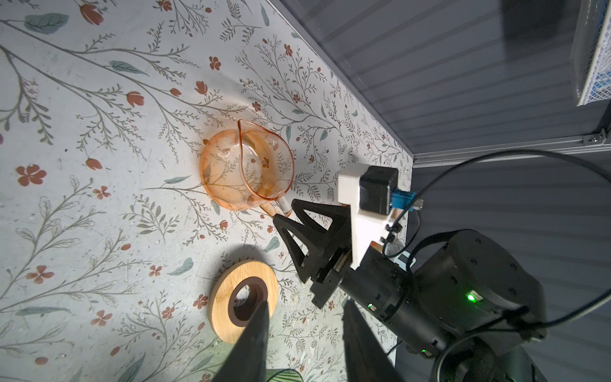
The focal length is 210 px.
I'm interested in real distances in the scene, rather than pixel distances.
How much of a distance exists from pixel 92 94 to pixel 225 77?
5.72 inches

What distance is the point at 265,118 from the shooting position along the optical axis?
34.4cm

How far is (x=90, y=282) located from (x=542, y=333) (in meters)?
0.37

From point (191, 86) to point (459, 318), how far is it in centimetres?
35.5

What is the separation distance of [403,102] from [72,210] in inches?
26.10

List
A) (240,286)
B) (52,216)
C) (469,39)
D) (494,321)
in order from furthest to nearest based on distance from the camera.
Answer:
(469,39) → (240,286) → (52,216) → (494,321)

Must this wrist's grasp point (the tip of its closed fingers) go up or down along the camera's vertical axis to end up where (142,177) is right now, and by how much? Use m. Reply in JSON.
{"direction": "up", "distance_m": 0.065}

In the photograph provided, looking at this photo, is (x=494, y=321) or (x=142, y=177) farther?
(x=142, y=177)

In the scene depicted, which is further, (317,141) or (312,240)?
(317,141)

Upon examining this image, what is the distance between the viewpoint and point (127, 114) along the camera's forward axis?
0.736 feet

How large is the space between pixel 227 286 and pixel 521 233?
30.85 inches

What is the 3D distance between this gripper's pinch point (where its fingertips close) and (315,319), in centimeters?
37.8

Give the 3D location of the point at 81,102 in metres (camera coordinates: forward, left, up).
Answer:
(0.201, 0.211, 0.078)

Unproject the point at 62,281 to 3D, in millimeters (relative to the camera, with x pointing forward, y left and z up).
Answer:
(192, 218, -76)

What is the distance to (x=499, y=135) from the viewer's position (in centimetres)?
62.5

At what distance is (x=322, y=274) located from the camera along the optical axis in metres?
0.22

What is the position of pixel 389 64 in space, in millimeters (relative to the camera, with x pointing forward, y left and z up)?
(477, -186, 263)

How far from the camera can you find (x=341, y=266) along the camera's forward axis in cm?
20.8

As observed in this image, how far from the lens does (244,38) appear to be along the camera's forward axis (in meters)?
0.32

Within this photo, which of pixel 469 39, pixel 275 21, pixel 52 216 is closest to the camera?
pixel 52 216

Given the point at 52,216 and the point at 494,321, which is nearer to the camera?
the point at 494,321

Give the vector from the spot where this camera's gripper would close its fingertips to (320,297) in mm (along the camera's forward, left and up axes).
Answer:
(125, -16, -50)

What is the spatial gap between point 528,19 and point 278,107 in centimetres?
41.5

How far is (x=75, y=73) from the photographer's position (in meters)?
0.20

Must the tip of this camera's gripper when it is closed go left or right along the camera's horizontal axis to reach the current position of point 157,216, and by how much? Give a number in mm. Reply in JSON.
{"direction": "left", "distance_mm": 167}

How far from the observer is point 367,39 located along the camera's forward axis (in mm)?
431

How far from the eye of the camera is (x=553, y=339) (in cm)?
51.6
